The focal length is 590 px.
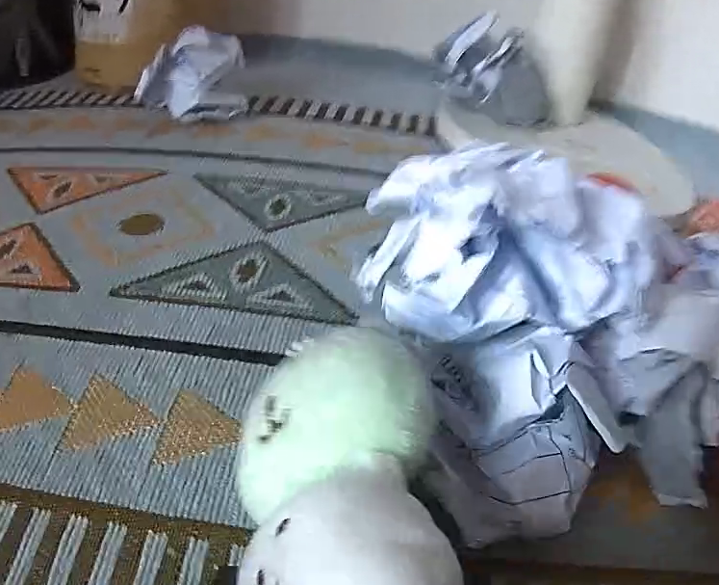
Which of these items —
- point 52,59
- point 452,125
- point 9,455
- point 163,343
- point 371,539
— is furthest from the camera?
point 52,59

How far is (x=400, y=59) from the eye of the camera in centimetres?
40.2

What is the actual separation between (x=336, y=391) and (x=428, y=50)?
0.354 m

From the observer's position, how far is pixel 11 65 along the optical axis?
13.40 inches

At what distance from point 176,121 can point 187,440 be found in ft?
0.697

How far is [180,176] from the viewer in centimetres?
25.8

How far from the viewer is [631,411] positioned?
0.462 ft

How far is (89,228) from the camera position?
22.1 cm

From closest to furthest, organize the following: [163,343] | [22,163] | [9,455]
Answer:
[9,455]
[163,343]
[22,163]

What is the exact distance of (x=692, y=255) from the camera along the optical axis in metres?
0.164

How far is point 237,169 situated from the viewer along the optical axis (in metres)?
0.268

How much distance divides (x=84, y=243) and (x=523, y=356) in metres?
0.170

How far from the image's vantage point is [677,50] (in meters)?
0.371

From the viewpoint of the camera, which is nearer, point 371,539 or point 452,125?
point 371,539

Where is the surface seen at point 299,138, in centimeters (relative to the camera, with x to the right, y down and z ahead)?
(-3.0, -8.1, 30.3)

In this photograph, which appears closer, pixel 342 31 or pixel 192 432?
pixel 192 432

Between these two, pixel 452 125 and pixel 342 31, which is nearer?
pixel 452 125

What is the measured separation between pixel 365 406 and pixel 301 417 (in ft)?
0.041

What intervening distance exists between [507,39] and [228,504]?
0.259 meters

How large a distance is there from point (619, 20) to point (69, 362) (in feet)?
1.323

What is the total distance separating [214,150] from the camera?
281 millimetres

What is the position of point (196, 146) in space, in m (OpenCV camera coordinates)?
(-0.079, -0.075, 0.283)

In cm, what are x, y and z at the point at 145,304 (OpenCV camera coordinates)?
(-7.1, 0.2, 19.1)
